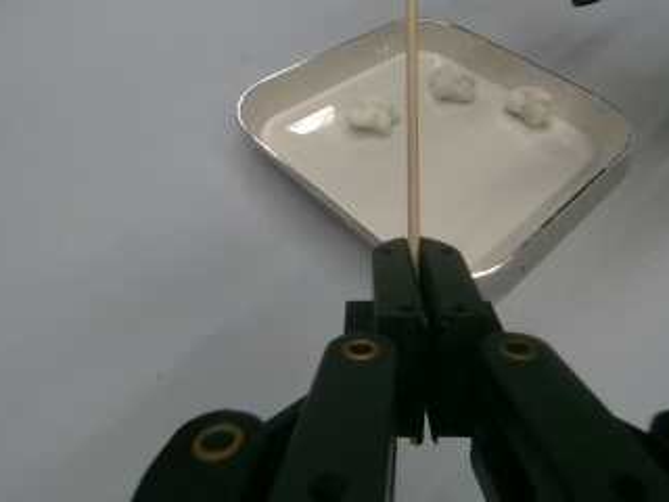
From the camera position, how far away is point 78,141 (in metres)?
0.232

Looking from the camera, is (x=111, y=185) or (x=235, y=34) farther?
(x=235, y=34)

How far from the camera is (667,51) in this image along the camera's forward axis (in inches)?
11.19

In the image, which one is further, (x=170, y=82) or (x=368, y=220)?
(x=170, y=82)

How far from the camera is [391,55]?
10.67 inches

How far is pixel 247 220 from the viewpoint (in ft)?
0.653

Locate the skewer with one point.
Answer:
(410, 126)

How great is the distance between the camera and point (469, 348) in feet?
0.245

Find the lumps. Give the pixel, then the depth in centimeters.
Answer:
[375, 113], 22.4 centimeters

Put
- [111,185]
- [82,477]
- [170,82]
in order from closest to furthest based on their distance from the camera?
[82,477] → [111,185] → [170,82]

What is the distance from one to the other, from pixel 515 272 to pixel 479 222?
2.7cm

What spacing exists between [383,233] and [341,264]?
0.077 ft

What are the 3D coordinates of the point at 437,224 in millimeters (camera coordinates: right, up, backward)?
(45, 11, -194)

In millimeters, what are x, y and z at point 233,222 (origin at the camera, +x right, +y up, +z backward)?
(-43, 12, -198)

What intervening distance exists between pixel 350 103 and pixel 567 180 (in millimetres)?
118

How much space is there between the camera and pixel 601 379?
0.499 ft

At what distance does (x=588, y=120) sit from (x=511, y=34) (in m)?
0.108

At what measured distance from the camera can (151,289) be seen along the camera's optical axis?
0.179m

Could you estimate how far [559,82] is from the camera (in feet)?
0.759
